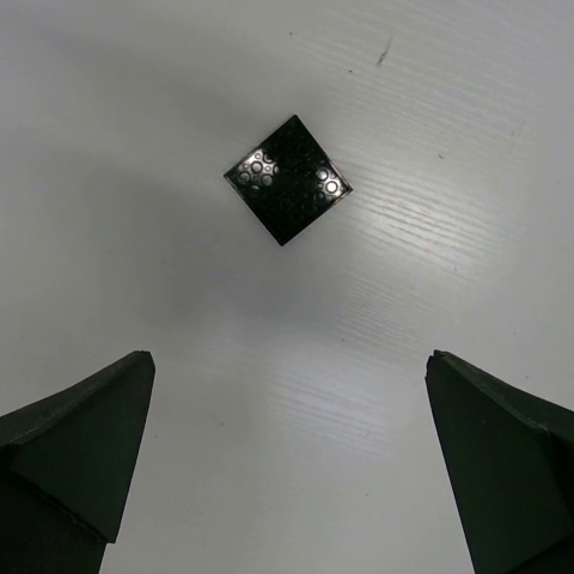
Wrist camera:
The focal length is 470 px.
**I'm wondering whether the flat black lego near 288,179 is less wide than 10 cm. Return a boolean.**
True

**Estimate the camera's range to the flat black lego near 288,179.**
The camera is 24.4 cm from the flat black lego near 288,179.

